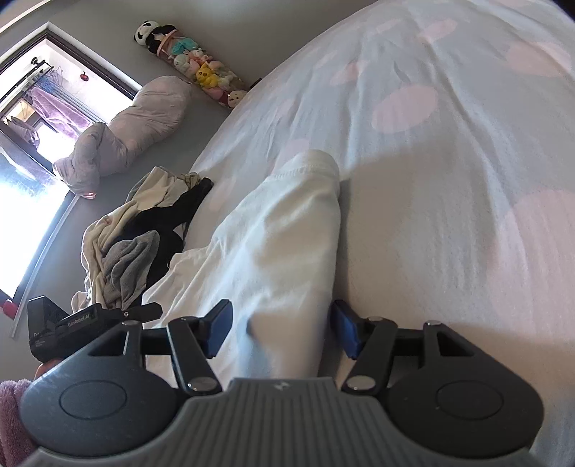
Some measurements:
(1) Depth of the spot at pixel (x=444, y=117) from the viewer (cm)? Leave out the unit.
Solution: 16
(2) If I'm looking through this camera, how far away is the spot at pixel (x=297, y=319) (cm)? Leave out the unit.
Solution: 13
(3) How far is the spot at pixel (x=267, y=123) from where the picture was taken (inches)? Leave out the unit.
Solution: 18
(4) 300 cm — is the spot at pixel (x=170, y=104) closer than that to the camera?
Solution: Yes.
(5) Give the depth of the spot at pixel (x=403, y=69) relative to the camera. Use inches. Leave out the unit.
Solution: 9
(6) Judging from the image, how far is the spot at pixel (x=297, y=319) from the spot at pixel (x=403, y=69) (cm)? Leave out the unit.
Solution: 28
